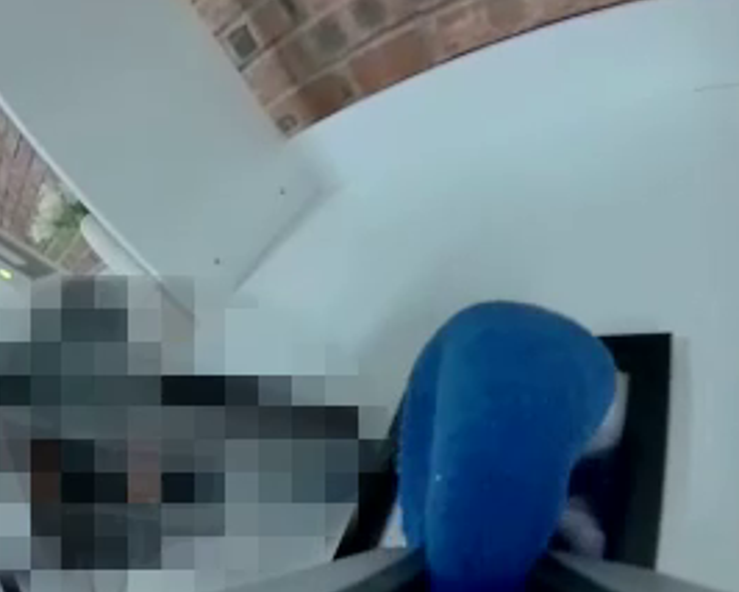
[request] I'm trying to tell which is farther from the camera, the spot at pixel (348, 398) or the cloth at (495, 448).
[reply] The spot at pixel (348, 398) is farther.
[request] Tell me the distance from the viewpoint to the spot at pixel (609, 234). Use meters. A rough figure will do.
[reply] Depth: 0.20 meters.
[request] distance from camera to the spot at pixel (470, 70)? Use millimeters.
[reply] I'd say 373 millimeters.
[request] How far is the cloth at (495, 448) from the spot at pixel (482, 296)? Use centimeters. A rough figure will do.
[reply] Close to 14 centimeters.
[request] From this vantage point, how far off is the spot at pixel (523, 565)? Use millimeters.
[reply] Around 81 millimeters.
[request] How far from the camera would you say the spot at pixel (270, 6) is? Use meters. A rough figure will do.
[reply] About 0.50 meters.
